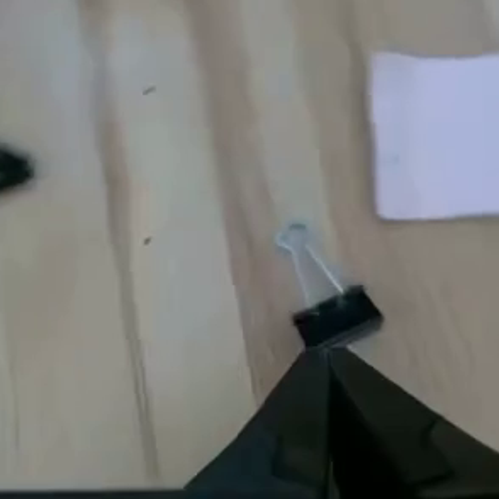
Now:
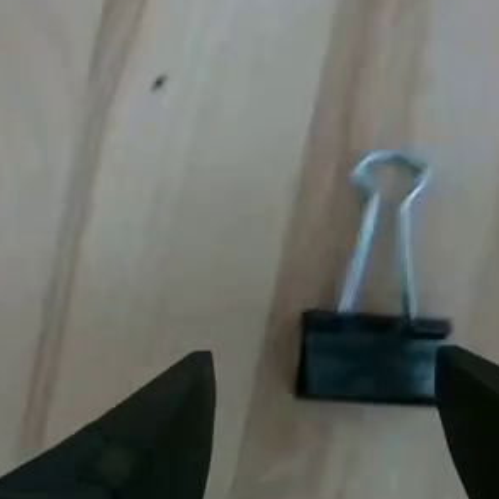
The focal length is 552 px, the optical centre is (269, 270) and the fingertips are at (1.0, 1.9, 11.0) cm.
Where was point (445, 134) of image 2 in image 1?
[297, 204]
